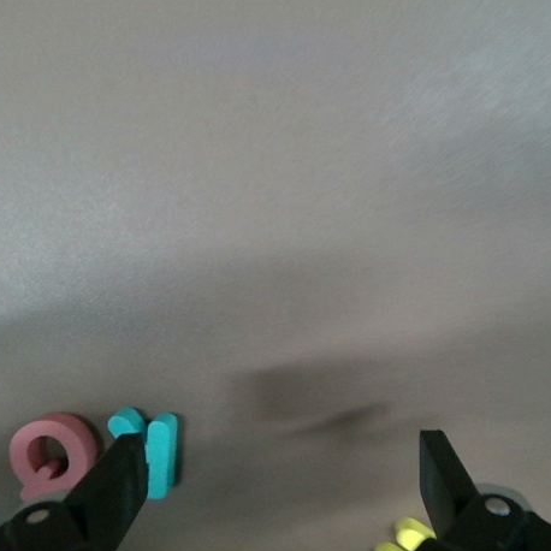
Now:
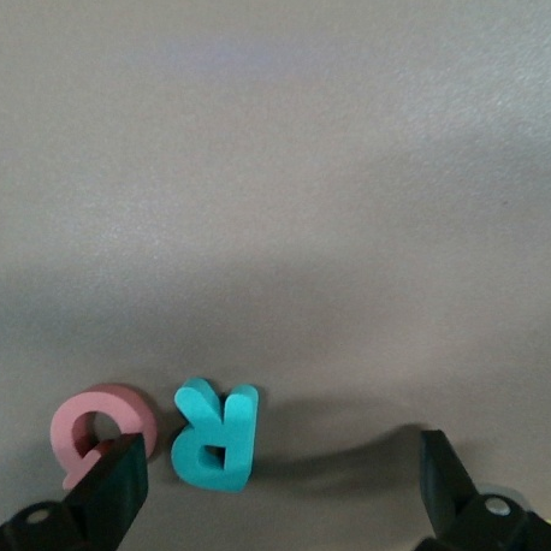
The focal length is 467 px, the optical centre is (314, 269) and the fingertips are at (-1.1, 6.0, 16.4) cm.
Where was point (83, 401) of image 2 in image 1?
[36, 427]
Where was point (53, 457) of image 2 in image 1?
[11, 473]
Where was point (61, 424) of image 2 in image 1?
[18, 445]
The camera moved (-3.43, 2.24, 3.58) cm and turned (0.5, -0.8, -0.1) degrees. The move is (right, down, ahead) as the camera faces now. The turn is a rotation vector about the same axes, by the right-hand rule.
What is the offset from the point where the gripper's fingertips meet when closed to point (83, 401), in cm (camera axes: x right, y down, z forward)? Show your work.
In image 1: (36, 427)
Lens distortion: small
Corrected for the turn = (36, 427) rotated by (-0.5, 0.8, 0.1) degrees = (44, 430)
Shift in x = 44 - 83 = -39 px
Pixels from centre = 44 - 314 = -270 px
Depth = (focal length * move right - pixels from centre * move ahead) / shift = (467 * (-3.43) - (-270) * 3.58) / (-39) = (-1601.81 - (-966.6)) / (-39) = -635.21 / (-39) = 16.3 cm
Right of the camera = (x - centre x) * depth / focal length = (83 - 314) * 16.3 / 467 = -8.1 cm
Down from the camera = (y - centre y) * depth / focal length = (401 - 269) * 16.3 / 467 = 4.6 cm
From the fingertips = (right, down, depth) - fingertips = (-8.1, 4.6, 16.3) - (-1.1, 6.0, 16.4) = (-7.0, -1.4, -0.1) cm
Is that point where the fingertips would close? no
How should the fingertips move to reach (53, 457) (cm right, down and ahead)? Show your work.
In image 1: (11, 473)
Lens distortion: small
Corrected for the turn = (11, 473) rotated by (-0.5, 0.8, 0.1) degrees = (19, 476)
Shift in x = 19 - 53 = -34 px
Pixels from centre = 19 - 314 = -295 px
Depth = (focal length * move right - pixels from centre * move ahead) / shift = (467 * (-3.43) - (-295) * 3.58) / (-34) = (-1601.81 - (-1056.1)) / (-34) = -545.71 / (-34) = 16.1 cm
Right of the camera ~ -9.1 cm
Down from the camera ~ 6.6 cm
From the fingertips = (right, down, depth) - fingertips = (-9.1, 6.6, 16.1) - (-1.1, 6.0, 16.4) = (-8.0, 0.6, -0.3) cm
Is that point where the fingertips would close? no
